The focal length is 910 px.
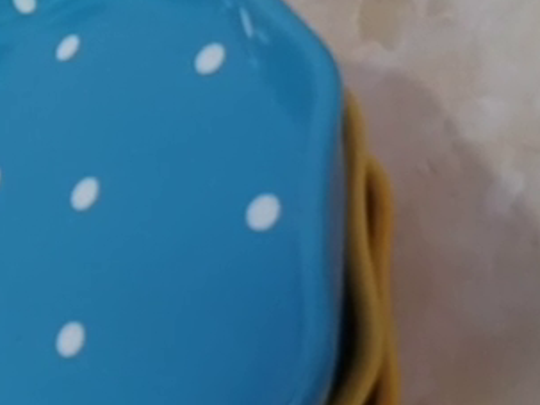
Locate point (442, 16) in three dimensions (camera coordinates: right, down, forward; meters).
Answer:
(0.046, -0.050, 0.240)

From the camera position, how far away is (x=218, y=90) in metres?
0.18

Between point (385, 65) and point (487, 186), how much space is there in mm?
46

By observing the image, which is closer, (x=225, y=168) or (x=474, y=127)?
(x=225, y=168)

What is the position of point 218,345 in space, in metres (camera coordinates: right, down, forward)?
(-0.009, 0.025, 0.159)

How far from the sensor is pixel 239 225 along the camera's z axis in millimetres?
168

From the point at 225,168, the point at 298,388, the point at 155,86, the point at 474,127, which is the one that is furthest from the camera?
the point at 474,127

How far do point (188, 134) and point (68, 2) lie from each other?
6.4 centimetres

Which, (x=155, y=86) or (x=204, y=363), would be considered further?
(x=155, y=86)

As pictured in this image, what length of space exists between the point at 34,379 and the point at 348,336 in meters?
0.07

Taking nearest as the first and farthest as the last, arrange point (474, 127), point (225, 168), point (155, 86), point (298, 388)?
point (298, 388), point (225, 168), point (155, 86), point (474, 127)

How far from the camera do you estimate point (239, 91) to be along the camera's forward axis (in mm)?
181

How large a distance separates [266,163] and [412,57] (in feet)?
0.28

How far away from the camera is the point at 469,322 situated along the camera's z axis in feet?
0.67

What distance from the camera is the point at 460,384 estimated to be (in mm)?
199

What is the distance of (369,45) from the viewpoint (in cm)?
24.5

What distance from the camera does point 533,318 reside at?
7.83 inches

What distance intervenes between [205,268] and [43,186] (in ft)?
0.18

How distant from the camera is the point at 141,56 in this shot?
20.3 cm

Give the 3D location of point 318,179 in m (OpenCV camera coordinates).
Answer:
(0.008, -0.004, 0.150)

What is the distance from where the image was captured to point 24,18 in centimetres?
23.3

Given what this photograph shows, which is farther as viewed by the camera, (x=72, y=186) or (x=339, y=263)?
(x=72, y=186)
